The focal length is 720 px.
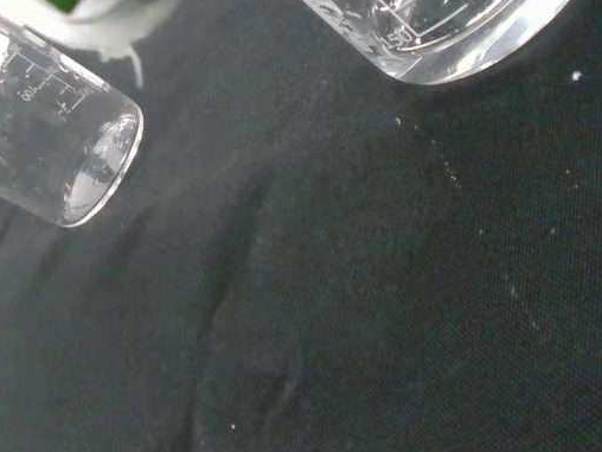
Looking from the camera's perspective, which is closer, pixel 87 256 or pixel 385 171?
pixel 385 171

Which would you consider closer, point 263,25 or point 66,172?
point 263,25

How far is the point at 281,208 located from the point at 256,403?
54 mm

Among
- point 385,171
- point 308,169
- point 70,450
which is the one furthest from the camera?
point 70,450

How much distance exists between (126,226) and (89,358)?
0.173ft

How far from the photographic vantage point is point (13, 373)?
275mm

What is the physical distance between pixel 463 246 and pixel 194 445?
8.0cm

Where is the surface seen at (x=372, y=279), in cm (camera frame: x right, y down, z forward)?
(1.5, 1.1, 15.5)

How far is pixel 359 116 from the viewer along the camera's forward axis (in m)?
0.187

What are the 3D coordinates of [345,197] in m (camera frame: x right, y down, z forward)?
(0.011, -0.007, 0.175)

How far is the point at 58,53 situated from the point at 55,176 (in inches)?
1.97

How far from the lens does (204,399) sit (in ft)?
0.583

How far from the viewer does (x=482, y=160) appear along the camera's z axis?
14.8cm

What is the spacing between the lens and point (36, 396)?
0.819ft

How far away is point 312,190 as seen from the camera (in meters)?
0.187

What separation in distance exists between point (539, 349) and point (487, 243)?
0.025m

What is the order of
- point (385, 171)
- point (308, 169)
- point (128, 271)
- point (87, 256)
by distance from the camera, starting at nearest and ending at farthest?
point (385, 171)
point (308, 169)
point (128, 271)
point (87, 256)

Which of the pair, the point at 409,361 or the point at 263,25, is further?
the point at 263,25

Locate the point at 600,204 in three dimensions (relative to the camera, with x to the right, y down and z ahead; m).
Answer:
(0.050, -0.004, 0.124)

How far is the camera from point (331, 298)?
0.162 meters

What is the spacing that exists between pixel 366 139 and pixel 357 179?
0.012 metres

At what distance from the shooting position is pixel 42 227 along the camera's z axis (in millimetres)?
335

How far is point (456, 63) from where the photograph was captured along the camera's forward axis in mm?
160
